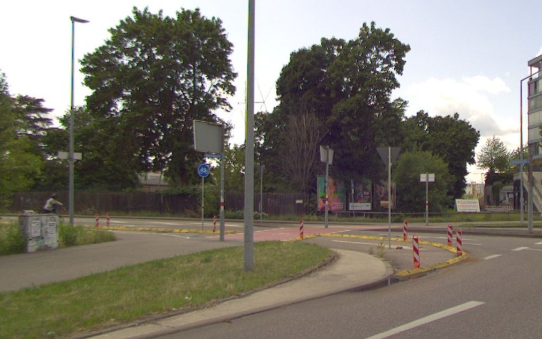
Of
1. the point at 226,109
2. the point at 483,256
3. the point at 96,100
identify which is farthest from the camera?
the point at 226,109

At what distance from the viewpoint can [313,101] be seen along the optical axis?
43.4m

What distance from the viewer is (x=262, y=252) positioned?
15.0 m

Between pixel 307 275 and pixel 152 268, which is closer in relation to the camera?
pixel 307 275

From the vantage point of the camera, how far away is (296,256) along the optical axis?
43.0ft

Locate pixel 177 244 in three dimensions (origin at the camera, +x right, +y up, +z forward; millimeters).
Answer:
(-3154, -2488, 18822)

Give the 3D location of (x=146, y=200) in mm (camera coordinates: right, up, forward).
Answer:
(-10575, -2622, 47740)

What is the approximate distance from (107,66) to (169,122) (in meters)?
8.42

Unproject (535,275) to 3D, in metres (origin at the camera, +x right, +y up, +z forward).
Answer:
(5.22, -2.02, 9.85)

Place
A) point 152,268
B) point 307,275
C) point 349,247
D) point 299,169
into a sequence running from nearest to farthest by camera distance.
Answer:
point 307,275 → point 152,268 → point 349,247 → point 299,169

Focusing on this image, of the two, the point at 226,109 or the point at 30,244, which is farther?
the point at 226,109

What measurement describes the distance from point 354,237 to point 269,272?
11369mm

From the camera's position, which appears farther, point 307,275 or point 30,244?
point 30,244

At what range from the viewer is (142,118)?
172ft

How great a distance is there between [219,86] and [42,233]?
44.5m

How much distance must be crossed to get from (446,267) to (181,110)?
4541cm

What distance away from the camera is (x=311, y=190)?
45.1 m

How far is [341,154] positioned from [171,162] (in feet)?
66.1

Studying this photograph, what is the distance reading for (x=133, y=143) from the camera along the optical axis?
57920 mm

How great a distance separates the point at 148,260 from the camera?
13292mm

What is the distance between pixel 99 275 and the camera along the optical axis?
1116cm

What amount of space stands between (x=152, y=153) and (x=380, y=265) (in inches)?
1814

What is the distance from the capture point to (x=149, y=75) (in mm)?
59294
